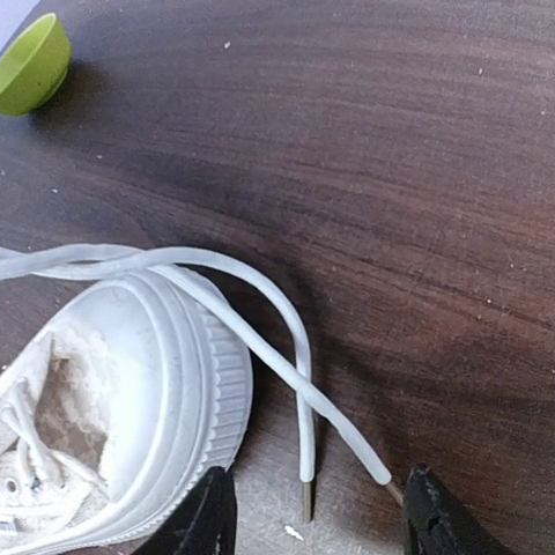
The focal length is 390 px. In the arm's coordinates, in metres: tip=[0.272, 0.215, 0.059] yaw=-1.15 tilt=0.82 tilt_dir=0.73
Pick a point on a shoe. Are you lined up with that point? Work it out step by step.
Shoe: pixel (126, 398)
Where the gripper would land if it went straight down: (356, 463)
Offset right in the image ≈ -0.060 m
Offset up in the image ≈ 0.022 m
Image right, in the arm's axes = (cos(yaw), sin(yaw)) = (cos(-1.15), sin(-1.15)) = (0.408, -0.913)
Image up, in the arm's axes = (-sin(yaw), cos(yaw)) = (0.913, 0.408)
Move = offset right × image right + offset up × image up = -0.060 × (0.408, -0.913) + 0.022 × (0.913, 0.408) = (-0.004, 0.064) m
New position = tip + move = (0.272, 0.215) + (-0.004, 0.064) = (0.268, 0.279) m
Distance to move = √((-0.004)² + 0.064²) = 0.064 m
Lined up (within 0.02 m)? 0.064 ≥ 0.02, so no
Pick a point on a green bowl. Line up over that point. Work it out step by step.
Green bowl: pixel (31, 69)
Where the gripper would land if it went straight down: (356, 463)
Offset right in the image ≈ -0.243 m
Offset up in the image ≈ 0.273 m
Image right, in the arm's axes = (cos(yaw), sin(yaw)) = (cos(-1.15), sin(-1.15)) = (0.408, -0.913)
Image up, in the arm's axes = (-sin(yaw), cos(yaw)) = (0.913, 0.408)
Move = offset right × image right + offset up × image up = -0.243 × (0.408, -0.913) + 0.273 × (0.913, 0.408) = (0.150, 0.333) m
New position = tip + move = (0.272, 0.215) + (0.150, 0.333) = (0.422, 0.548) m
Distance to move = √(0.150² + 0.333²) = 0.365 m
Lined up already (within 0.02 m)? 0.365 ≥ 0.02, so no
